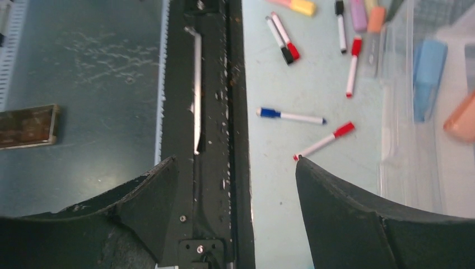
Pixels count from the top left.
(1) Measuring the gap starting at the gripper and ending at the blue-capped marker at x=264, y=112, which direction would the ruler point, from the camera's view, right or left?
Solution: Right
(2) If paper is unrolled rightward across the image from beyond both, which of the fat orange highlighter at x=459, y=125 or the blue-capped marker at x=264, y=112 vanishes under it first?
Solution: The blue-capped marker
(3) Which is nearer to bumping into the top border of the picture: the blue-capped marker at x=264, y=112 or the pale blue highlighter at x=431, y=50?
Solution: The pale blue highlighter
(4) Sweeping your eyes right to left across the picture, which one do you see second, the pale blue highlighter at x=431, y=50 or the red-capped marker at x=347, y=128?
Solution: The red-capped marker
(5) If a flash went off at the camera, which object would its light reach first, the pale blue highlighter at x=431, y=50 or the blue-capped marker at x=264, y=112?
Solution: The pale blue highlighter
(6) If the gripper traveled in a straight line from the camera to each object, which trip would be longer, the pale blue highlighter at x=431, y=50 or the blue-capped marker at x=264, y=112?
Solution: The blue-capped marker
